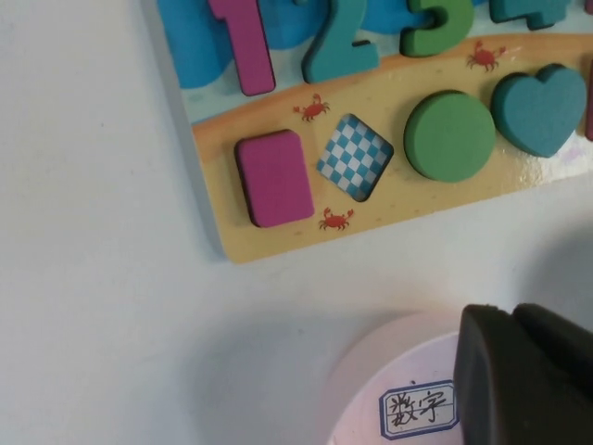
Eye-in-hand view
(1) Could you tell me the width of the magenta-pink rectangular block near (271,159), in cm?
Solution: approx. 2.4 cm
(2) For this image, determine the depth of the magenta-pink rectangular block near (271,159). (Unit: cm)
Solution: approx. 20.7 cm
